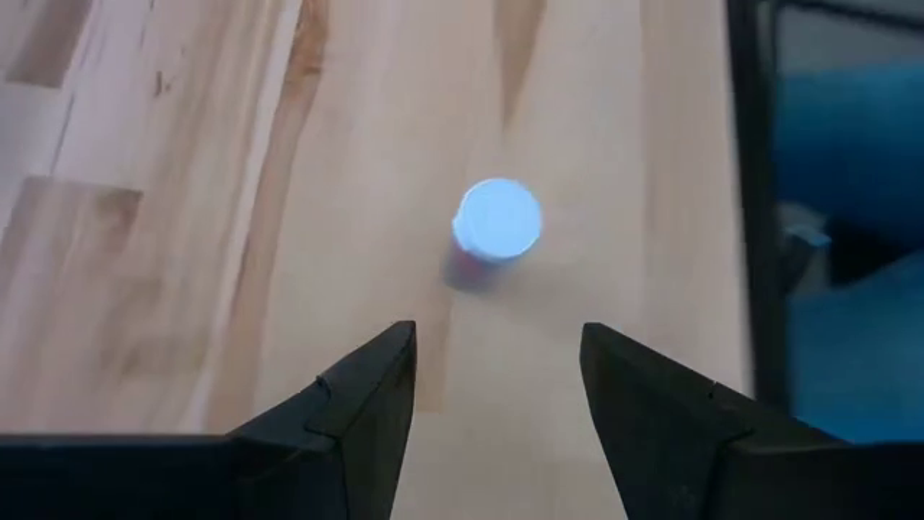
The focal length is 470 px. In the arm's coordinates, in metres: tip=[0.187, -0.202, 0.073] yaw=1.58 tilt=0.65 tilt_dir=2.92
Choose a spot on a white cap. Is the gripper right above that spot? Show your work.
White cap: at (497, 228)
Where the gripper would land: (452, 369)
Offset right in the picture ≈ 0.004 m
Offset up in the picture ≈ 0.038 m
Picture right, in the arm's axes = (cos(yaw), sin(yaw)) = (cos(1.58), sin(1.58)) = (-0.009, 1.000)
Picture up, in the arm's axes = (-sin(yaw), cos(yaw)) = (-1.000, -0.009)
Move = offset right · picture right + offset up · picture up = 0.004 · (-0.009, 1.000) + 0.038 · (-1.000, -0.009) = (-0.038, 0.004) m
Target = tip + move = (0.187, -0.202) + (-0.038, 0.004) = (0.149, -0.198) m
Distance to move = √((-0.038)² + 0.004²) = 0.038 m
Lined up (within 0.02 m)? 0.038 ≥ 0.02, so no
